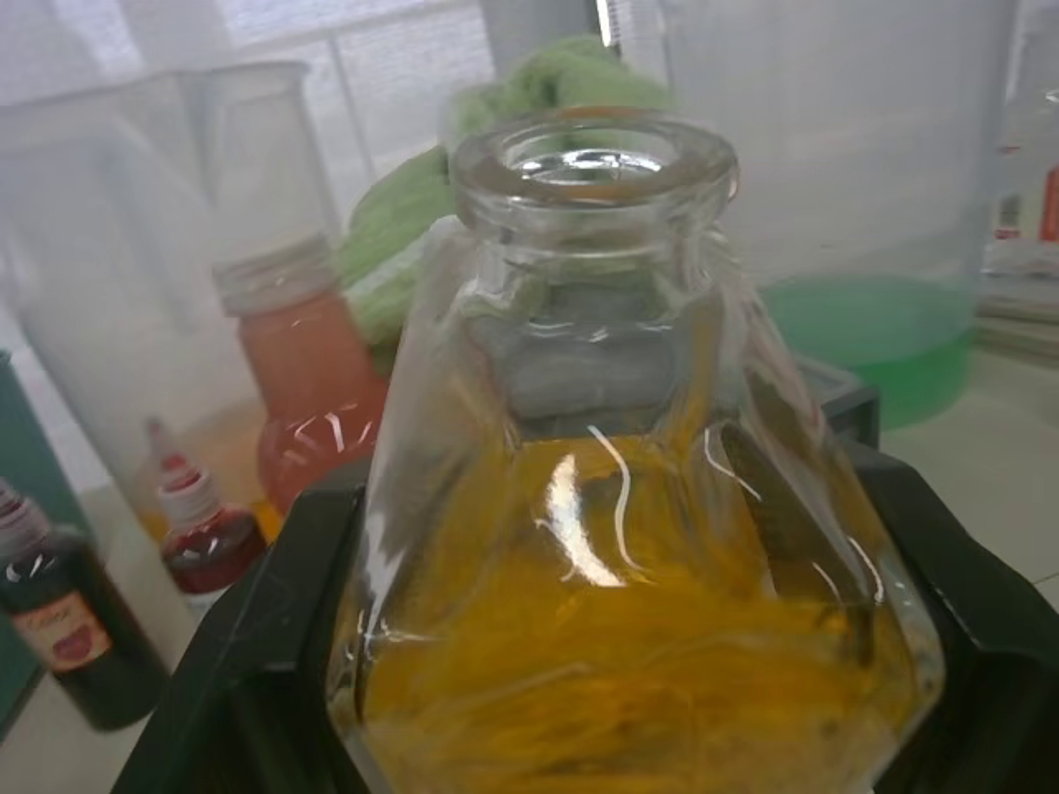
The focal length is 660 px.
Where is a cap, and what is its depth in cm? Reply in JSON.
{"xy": [273, 280], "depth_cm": 21.0}
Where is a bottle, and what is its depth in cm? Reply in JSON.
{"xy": [63, 604], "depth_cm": 27.2}
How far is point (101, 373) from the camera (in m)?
0.295
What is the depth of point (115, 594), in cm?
29.1
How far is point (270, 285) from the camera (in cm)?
21.0
